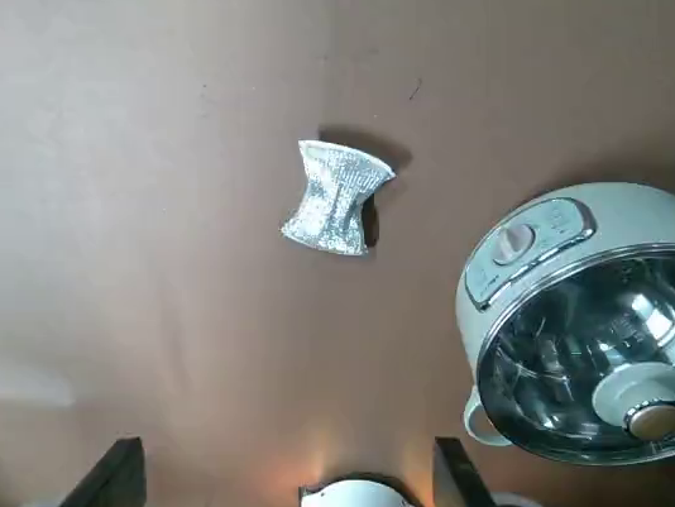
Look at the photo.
the point at (426, 440) depth (from camera) (metres) = 0.673
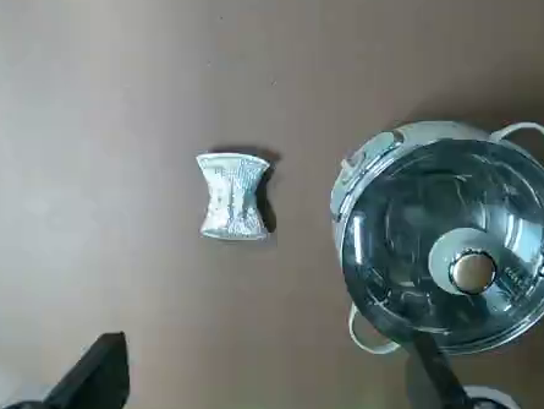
the point at (227, 240) depth (from camera) (metres) = 0.658
